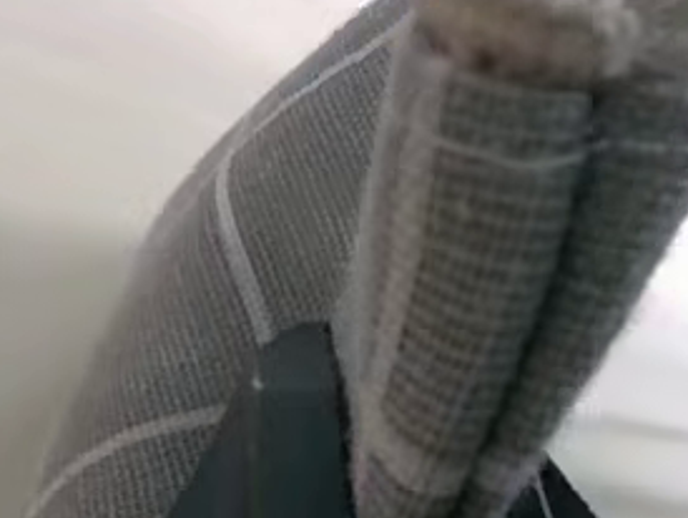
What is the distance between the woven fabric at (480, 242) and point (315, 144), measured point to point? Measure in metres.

approximately 0.062 metres

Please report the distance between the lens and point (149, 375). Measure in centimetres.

approximately 11.1 centimetres

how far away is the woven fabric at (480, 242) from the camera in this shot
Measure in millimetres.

approximately 56 millimetres

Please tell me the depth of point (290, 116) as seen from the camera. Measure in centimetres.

approximately 12.4 centimetres

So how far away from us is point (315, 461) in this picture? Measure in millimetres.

approximately 66 millimetres

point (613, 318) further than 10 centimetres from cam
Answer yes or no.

no

